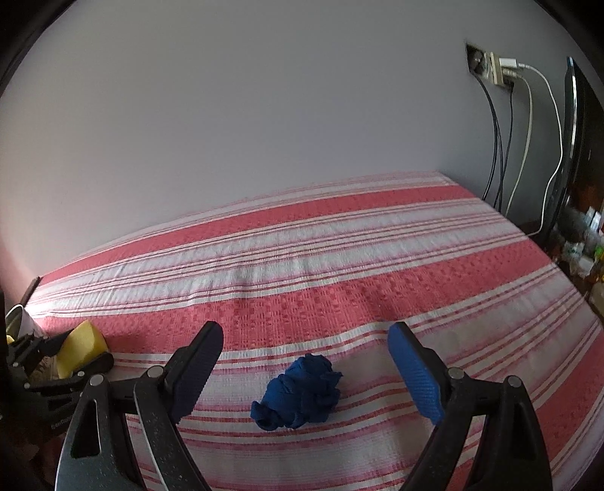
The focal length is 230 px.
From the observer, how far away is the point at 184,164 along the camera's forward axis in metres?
0.297

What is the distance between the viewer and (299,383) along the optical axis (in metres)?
0.108

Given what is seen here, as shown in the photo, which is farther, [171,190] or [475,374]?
[171,190]

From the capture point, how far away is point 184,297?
20.4 cm

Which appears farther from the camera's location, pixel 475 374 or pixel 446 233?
pixel 446 233

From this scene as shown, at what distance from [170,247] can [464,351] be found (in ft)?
1.138

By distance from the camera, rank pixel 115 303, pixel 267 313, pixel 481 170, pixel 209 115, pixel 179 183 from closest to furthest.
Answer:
pixel 267 313 → pixel 115 303 → pixel 209 115 → pixel 179 183 → pixel 481 170

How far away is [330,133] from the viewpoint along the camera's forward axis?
0.311m

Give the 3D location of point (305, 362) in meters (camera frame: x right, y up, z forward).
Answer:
(0.001, -0.057, 0.121)

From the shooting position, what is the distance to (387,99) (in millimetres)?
282

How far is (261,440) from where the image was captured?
0.104 metres

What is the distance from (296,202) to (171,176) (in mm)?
205

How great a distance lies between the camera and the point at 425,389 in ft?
0.218

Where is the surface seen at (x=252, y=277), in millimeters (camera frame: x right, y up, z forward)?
(-49, -16, 215)

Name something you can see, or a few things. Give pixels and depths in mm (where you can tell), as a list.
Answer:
- bedspread [340,246]: 234 mm
- sponge [81,346]
- crumpled blue cloth [300,395]: 103 mm

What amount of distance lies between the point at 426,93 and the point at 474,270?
309 millimetres

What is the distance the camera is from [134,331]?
0.175 meters

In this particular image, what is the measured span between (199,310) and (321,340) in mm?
111
